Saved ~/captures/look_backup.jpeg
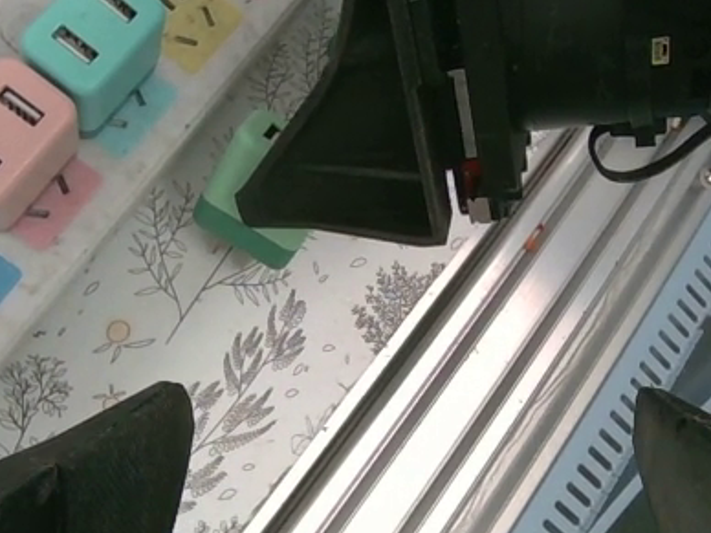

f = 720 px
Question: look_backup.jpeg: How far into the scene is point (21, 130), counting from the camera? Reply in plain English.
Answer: About 0.208 m.

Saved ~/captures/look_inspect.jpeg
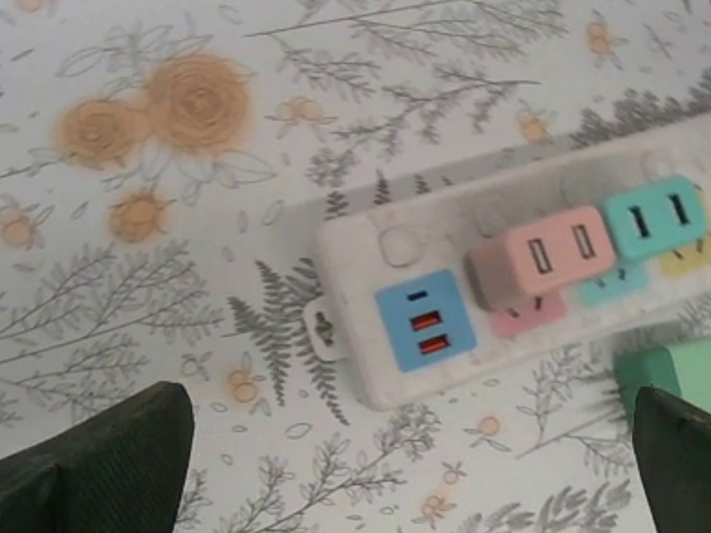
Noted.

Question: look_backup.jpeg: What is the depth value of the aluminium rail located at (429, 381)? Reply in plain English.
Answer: Close to 0.327 m.

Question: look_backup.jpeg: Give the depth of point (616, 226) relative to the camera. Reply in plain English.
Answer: That's 0.377 m.

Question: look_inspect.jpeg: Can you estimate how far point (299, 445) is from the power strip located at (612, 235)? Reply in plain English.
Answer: Just about 0.150 m.

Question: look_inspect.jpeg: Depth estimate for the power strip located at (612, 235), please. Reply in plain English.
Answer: Its depth is about 0.256 m.

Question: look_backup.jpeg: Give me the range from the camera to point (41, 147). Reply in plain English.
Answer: 0.210 m or so.

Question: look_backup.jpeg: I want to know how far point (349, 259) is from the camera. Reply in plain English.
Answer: About 0.319 m.

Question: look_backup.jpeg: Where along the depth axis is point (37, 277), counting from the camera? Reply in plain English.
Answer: Approximately 0.246 m.

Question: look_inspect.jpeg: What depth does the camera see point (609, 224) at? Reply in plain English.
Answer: Around 0.256 m.

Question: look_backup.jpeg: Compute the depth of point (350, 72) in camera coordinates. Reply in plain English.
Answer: 0.212 m or so.

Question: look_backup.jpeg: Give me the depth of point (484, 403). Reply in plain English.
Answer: Roughly 0.335 m.

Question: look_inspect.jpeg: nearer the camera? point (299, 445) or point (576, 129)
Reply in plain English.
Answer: Looks like point (299, 445).

